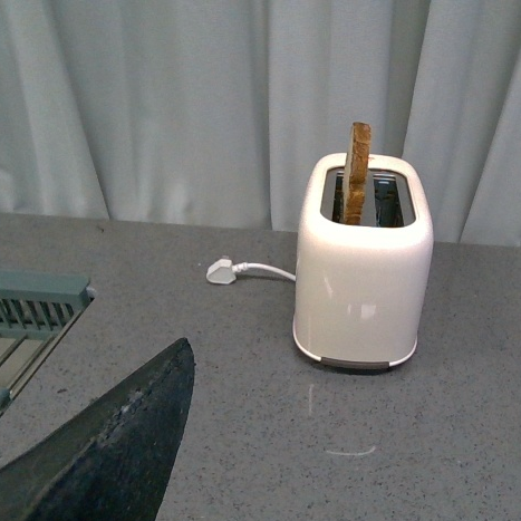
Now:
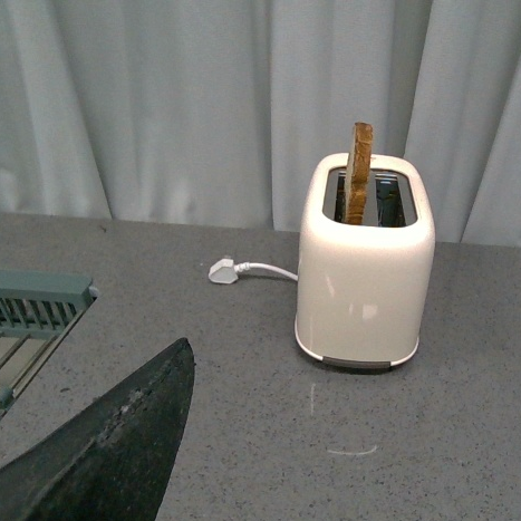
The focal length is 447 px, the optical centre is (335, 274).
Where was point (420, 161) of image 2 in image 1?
[418, 161]
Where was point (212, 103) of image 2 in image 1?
[210, 102]
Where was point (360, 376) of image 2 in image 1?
[359, 377]
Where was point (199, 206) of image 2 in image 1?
[197, 207]
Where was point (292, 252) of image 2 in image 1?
[290, 252]
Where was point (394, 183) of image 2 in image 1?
[392, 183]
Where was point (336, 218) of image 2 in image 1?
[334, 218]
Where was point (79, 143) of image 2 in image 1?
[77, 143]
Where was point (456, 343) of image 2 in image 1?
[455, 343]
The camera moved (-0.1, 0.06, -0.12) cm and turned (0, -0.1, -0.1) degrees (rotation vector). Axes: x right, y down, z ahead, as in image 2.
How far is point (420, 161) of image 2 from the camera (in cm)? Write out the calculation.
In image 1: (418, 161)
Lens distortion: small
With the camera's turn undone = (418, 161) rotated by (0, 0.1, 0.1) degrees = (419, 161)
Parallax in x = 419 − 420 = -1 px, too small to triangulate
Estimated depth ≈ 65.2 cm
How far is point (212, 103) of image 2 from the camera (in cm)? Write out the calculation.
In image 1: (210, 102)
Lens distortion: small
With the camera's turn undone = (210, 102) rotated by (0, 0.1, 0.1) degrees = (211, 102)
Parallax in x = 211 − 212 = -1 px, too small to triangulate
Estimated depth ≈ 63.5 cm
